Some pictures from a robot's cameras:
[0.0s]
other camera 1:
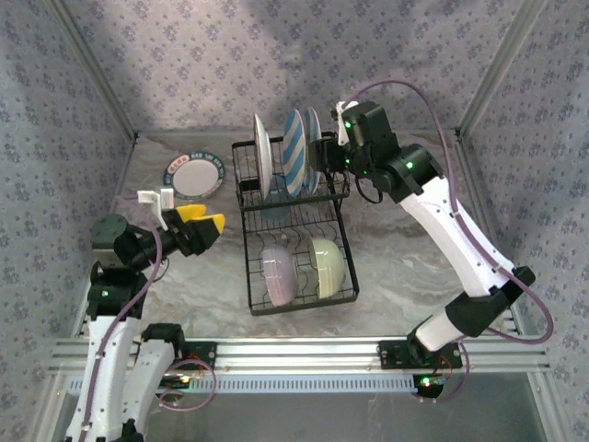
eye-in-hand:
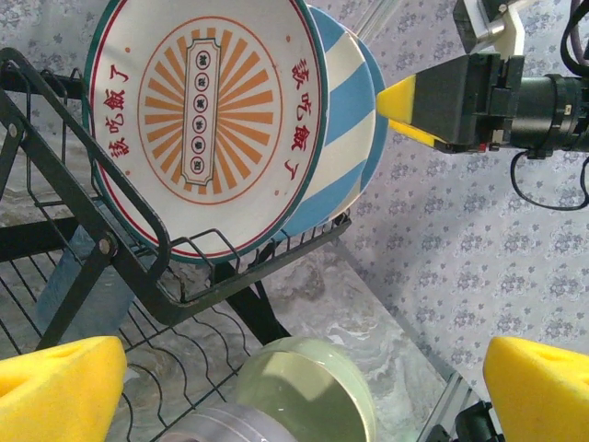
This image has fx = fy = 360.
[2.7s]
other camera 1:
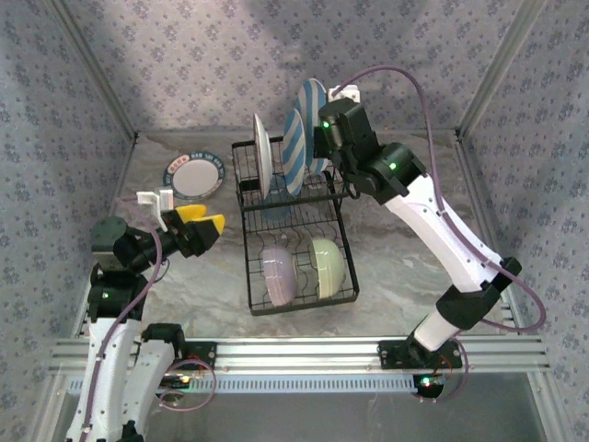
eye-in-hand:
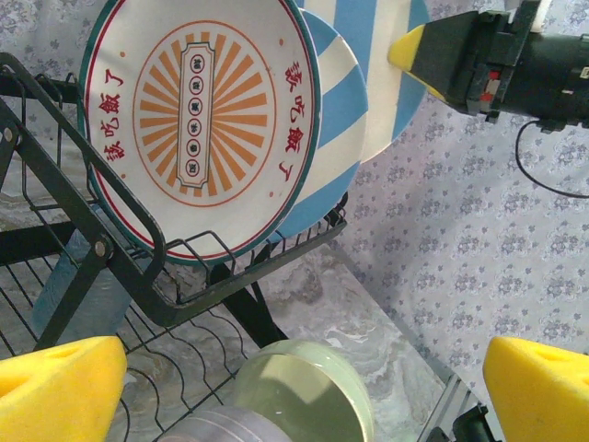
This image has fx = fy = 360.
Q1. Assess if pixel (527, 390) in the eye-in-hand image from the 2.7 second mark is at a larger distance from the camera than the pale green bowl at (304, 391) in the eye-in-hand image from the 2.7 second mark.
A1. no

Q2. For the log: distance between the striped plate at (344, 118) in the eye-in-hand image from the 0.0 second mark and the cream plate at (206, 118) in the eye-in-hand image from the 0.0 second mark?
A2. From the striped plate at (344, 118) in the eye-in-hand image from the 0.0 second mark to the cream plate at (206, 118) in the eye-in-hand image from the 0.0 second mark it is 10.2 cm.

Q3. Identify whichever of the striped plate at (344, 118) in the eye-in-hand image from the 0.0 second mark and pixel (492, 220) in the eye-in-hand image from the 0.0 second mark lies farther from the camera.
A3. Of the striped plate at (344, 118) in the eye-in-hand image from the 0.0 second mark and pixel (492, 220) in the eye-in-hand image from the 0.0 second mark, the camera is farther from pixel (492, 220) in the eye-in-hand image from the 0.0 second mark.

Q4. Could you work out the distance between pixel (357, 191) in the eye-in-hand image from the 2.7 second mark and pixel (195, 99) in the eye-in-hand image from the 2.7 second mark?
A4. Going straight from pixel (357, 191) in the eye-in-hand image from the 2.7 second mark to pixel (195, 99) in the eye-in-hand image from the 2.7 second mark covers 72.7 cm.

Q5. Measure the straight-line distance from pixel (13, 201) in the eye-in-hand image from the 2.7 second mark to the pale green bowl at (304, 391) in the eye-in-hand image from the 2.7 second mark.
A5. The distance separating pixel (13, 201) in the eye-in-hand image from the 2.7 second mark and the pale green bowl at (304, 391) in the eye-in-hand image from the 2.7 second mark is roughly 43.7 cm.

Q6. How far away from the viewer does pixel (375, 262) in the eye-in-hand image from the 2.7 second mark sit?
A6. Looking through the camera, pixel (375, 262) in the eye-in-hand image from the 2.7 second mark is about 92.2 cm away.

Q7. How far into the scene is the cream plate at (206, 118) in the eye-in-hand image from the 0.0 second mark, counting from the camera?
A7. Looking through the camera, the cream plate at (206, 118) in the eye-in-hand image from the 0.0 second mark is about 24.6 cm away.

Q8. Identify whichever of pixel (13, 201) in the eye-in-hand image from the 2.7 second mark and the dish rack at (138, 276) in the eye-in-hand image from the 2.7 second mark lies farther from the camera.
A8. Of pixel (13, 201) in the eye-in-hand image from the 2.7 second mark and the dish rack at (138, 276) in the eye-in-hand image from the 2.7 second mark, the camera is farther from pixel (13, 201) in the eye-in-hand image from the 2.7 second mark.

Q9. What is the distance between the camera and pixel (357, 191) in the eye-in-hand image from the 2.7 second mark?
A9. The camera sees pixel (357, 191) in the eye-in-hand image from the 2.7 second mark at a depth of 93.9 cm.

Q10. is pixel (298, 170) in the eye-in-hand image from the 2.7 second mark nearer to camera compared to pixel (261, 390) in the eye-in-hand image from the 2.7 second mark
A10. yes

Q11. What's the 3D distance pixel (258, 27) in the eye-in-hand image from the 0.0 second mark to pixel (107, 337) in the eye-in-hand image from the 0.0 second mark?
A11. A string stretched from pixel (258, 27) in the eye-in-hand image from the 0.0 second mark to pixel (107, 337) in the eye-in-hand image from the 0.0 second mark would measure 19.4 cm.

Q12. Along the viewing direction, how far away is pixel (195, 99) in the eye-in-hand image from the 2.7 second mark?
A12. Relative to the camera, pixel (195, 99) in the eye-in-hand image from the 2.7 second mark sits at a depth of 24.7 cm.

